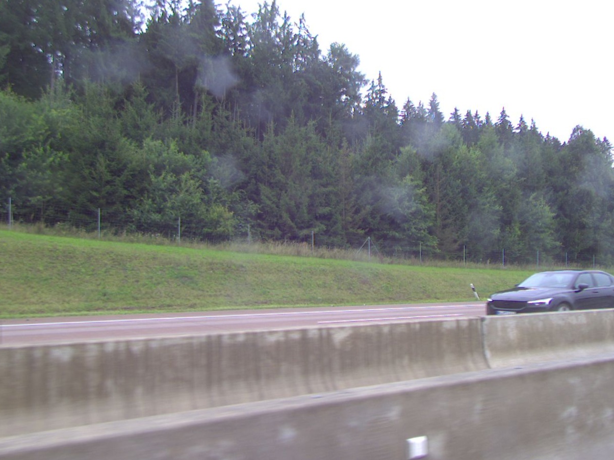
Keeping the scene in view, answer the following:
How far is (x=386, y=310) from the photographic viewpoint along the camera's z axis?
1800 cm

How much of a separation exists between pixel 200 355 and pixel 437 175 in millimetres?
50340

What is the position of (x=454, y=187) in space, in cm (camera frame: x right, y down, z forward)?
(1457, -404, 5047)

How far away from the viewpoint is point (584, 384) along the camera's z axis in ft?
11.0

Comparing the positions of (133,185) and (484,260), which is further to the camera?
(484,260)

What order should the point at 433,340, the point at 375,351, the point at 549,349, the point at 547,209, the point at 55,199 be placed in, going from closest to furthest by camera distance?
the point at 375,351, the point at 433,340, the point at 549,349, the point at 55,199, the point at 547,209

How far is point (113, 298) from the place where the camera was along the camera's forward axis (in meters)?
22.7

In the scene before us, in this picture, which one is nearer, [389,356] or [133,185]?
[389,356]

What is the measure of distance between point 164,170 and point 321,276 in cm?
1375

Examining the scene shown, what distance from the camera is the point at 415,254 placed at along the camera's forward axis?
148 ft

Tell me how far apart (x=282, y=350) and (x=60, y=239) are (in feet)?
84.3

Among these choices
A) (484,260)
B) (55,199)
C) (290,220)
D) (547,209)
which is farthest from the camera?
(547,209)

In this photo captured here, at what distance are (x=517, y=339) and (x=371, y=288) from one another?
24.8 metres

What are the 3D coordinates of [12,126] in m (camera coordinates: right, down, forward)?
(-18.86, -6.37, 32.03)

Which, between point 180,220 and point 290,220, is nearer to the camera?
point 180,220

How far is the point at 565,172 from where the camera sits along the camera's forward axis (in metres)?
60.0

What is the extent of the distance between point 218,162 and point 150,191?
7879mm

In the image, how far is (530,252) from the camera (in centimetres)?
5340

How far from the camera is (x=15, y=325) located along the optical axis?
12.8 meters

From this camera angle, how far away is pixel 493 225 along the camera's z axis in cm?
5129

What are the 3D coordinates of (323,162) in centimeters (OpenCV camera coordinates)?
(135, -556, 4368)

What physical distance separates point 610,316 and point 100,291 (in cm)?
2082

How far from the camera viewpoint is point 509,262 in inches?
1897
